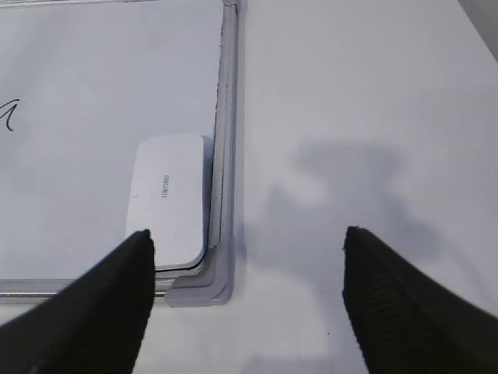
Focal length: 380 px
Does the width of the white eraser at <166, 206> exceed 0.05 m?

Yes.

So how far away from us is the white eraser at <166, 206> in this picture, in metres?

0.320 m.

